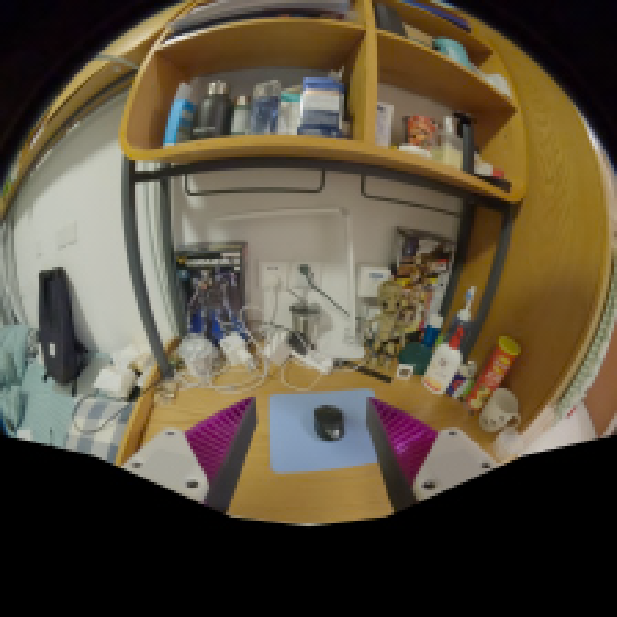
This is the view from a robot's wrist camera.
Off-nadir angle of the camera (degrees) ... 60
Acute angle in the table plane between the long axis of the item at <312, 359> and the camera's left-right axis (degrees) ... 35
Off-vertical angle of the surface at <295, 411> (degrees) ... 90
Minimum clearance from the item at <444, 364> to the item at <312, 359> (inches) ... 9.9
